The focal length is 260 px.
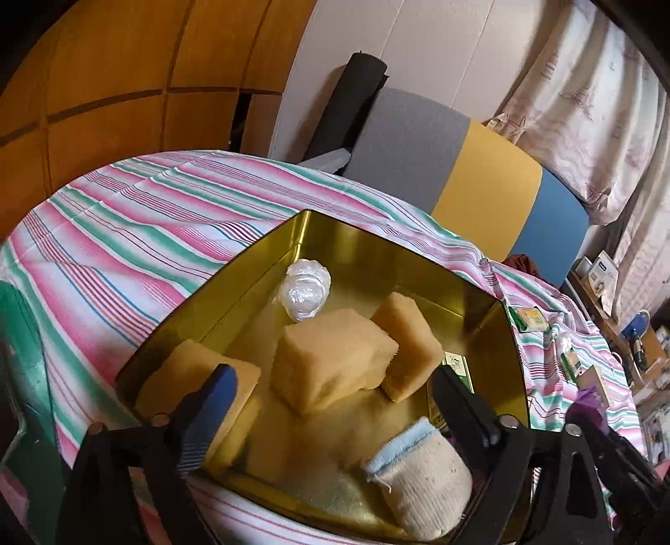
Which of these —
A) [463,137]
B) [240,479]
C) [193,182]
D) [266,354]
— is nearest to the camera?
[240,479]

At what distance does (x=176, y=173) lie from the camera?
1.289ft

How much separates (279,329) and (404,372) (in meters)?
0.112

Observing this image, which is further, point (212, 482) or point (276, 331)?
point (276, 331)

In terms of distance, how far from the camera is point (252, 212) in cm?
35.5

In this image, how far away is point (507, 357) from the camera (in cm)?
22.1

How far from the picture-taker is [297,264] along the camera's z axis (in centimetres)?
23.5

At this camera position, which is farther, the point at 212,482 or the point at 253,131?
the point at 253,131

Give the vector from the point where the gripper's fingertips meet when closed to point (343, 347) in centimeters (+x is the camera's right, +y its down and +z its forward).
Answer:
(0.7, -0.1, 2.8)

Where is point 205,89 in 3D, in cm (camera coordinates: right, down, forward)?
(-42.2, -67.8, 57.3)

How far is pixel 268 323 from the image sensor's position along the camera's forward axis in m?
0.224

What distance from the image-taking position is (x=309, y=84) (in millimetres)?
968

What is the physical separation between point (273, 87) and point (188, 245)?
1.126 metres

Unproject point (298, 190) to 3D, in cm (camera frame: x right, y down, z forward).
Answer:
(-6.4, -19.1, 44.9)

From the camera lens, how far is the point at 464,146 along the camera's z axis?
0.770 meters

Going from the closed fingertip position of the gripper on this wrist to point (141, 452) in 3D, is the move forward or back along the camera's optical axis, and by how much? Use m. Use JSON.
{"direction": "back", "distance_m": 0.080}

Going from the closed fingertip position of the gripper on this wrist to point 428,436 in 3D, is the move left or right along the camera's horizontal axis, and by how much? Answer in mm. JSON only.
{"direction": "right", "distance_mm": 58}

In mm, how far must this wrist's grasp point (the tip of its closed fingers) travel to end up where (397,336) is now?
75

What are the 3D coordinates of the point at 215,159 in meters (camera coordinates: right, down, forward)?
(-0.258, -0.293, 0.465)

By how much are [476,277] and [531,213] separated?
2.508 ft

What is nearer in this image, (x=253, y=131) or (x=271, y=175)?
(x=271, y=175)

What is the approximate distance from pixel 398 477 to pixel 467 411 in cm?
7.5

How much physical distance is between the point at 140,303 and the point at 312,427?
18.4cm

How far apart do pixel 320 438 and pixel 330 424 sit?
14mm

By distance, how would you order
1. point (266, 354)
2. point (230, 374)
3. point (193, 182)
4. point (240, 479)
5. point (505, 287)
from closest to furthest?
1. point (230, 374)
2. point (240, 479)
3. point (266, 354)
4. point (193, 182)
5. point (505, 287)

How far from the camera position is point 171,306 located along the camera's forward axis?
0.199 meters

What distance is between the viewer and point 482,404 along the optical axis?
0.240ft
